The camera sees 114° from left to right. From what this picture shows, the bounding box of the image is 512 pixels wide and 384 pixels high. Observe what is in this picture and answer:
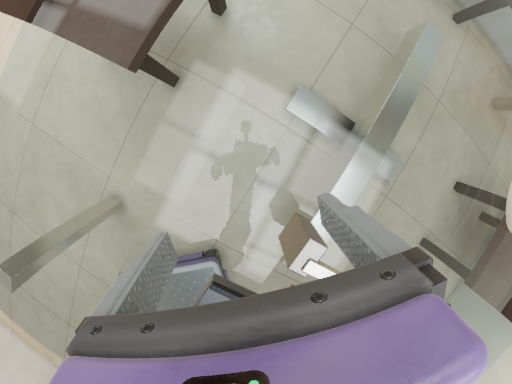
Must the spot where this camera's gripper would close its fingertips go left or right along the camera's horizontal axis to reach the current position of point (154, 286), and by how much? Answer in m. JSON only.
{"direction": "left", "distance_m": 0.051}

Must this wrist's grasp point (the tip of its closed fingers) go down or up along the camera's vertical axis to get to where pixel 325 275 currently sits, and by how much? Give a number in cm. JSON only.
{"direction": "down", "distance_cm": 5.7}

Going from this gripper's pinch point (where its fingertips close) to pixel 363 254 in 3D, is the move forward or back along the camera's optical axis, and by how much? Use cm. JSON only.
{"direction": "back", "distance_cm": 7.5}

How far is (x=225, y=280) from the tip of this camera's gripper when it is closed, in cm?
20.7

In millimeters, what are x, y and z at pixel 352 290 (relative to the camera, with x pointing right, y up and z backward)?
(26, -26, -62)

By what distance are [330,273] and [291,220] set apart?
8.6cm

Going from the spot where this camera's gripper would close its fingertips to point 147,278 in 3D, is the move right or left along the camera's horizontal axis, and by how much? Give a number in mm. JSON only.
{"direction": "left", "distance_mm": 53}

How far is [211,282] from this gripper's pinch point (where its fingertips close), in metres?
0.20

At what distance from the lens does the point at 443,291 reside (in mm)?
66

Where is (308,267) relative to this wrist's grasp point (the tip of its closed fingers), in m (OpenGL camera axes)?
(0.059, -0.046, -0.057)

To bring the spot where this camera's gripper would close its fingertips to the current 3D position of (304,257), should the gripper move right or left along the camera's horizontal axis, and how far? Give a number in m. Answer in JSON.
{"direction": "right", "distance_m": 0.055}

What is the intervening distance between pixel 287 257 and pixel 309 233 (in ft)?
0.12

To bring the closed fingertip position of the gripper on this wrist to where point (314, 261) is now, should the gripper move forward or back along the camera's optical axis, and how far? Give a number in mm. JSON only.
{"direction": "forward", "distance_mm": 56}

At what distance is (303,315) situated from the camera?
0.193 feet

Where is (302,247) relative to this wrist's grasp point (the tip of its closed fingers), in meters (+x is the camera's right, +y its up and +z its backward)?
(0.052, -0.026, -0.057)

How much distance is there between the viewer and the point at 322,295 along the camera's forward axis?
6.4 cm

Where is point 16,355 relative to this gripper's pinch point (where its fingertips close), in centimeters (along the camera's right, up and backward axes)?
(-208.3, -140.0, -103.1)

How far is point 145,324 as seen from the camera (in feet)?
0.22

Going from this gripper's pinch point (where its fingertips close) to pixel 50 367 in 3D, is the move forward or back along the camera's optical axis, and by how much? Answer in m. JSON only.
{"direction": "forward", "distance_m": 1.201}

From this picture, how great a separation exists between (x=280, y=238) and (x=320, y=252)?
75 millimetres
